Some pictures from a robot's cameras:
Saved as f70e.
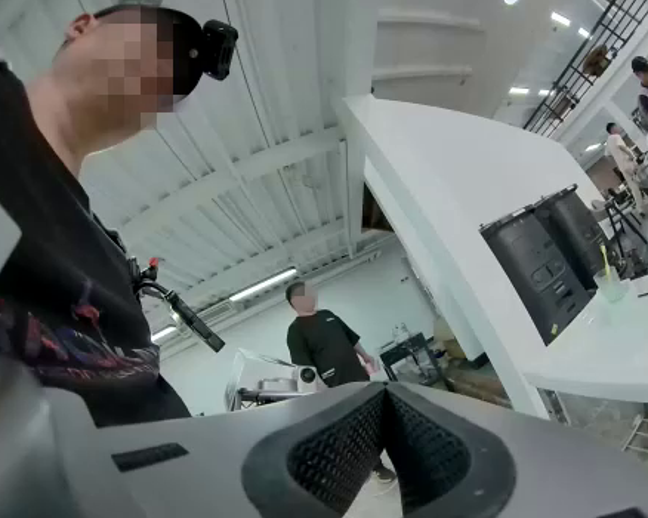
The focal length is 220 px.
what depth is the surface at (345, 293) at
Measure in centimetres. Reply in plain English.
About 453 centimeters.

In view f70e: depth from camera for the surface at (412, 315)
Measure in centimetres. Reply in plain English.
Its depth is about 410 centimeters.

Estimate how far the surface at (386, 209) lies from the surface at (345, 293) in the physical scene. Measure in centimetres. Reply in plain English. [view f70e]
Roughly 261 centimeters in a straight line.

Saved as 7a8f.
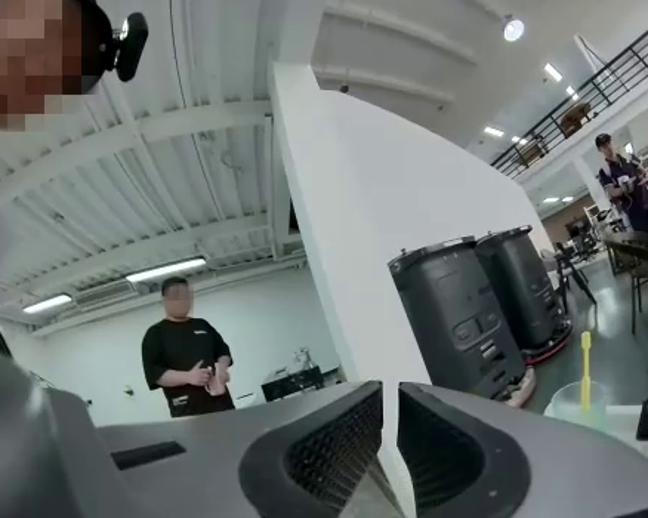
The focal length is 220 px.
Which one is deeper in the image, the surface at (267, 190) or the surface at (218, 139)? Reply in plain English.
Farther: the surface at (267, 190)

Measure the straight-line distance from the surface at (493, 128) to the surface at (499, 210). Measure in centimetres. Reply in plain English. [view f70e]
Just about 179 centimeters.

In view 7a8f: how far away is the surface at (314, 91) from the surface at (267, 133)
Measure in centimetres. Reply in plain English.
Around 73 centimeters.

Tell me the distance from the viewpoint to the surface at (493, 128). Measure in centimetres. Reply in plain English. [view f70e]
About 251 centimeters from the camera.

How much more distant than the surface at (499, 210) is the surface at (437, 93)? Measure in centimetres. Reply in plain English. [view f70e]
Around 323 centimeters, I think.

